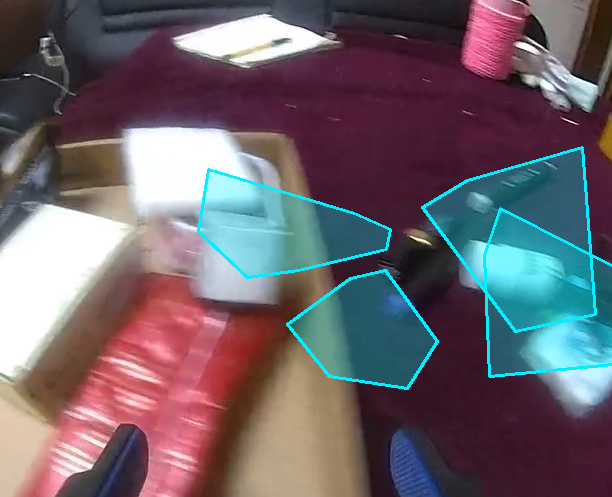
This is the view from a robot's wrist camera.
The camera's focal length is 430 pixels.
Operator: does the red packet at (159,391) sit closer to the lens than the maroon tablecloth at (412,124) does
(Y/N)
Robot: Y.
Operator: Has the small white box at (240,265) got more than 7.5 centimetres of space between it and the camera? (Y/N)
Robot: Y.
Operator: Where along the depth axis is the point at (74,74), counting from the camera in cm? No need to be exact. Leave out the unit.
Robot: 126
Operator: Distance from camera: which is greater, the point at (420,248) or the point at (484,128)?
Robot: point at (484,128)
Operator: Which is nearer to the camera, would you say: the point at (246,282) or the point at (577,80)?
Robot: point at (246,282)
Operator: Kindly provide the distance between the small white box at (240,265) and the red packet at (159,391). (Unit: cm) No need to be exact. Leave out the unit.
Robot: 6
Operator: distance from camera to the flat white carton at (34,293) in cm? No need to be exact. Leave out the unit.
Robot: 17
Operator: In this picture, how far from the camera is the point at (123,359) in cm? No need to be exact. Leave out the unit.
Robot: 17
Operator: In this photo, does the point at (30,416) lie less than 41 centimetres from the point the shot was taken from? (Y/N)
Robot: Y.
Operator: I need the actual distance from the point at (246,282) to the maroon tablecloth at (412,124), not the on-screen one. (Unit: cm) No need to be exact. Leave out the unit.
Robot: 32
